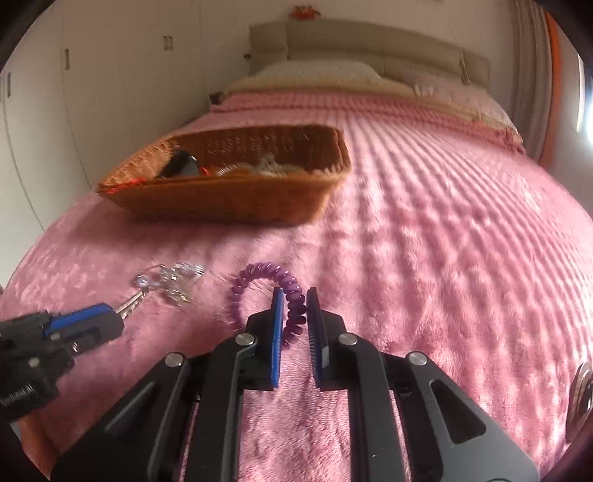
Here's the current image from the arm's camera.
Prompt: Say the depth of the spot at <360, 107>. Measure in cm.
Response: Somewhere near 79.5 cm.

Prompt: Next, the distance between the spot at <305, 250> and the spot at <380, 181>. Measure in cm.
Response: Looks like 16.8 cm.

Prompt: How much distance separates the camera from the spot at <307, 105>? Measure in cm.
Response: The camera is 80.9 cm from the spot at <307, 105>.

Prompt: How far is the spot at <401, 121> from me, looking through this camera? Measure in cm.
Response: It's roughly 67.1 cm from the lens.

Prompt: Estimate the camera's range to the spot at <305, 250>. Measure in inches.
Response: Somewhere near 7.6 in.

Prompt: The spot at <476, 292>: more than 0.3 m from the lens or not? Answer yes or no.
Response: no

